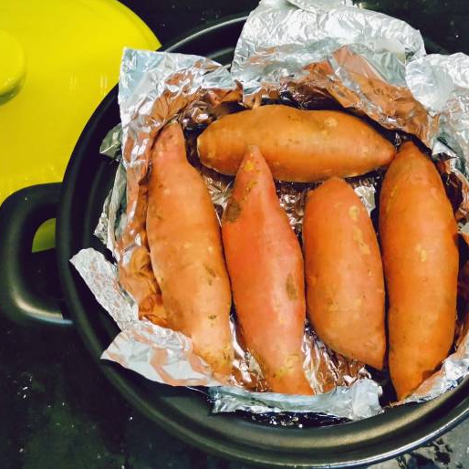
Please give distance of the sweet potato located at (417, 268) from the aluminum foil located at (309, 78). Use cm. 13.2 centimeters
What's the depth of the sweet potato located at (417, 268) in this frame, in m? 0.530 meters
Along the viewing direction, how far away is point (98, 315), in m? 0.510 meters
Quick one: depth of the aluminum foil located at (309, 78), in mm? 564 millimeters
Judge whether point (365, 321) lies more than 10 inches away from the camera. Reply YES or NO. YES
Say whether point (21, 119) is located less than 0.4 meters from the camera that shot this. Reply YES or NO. NO
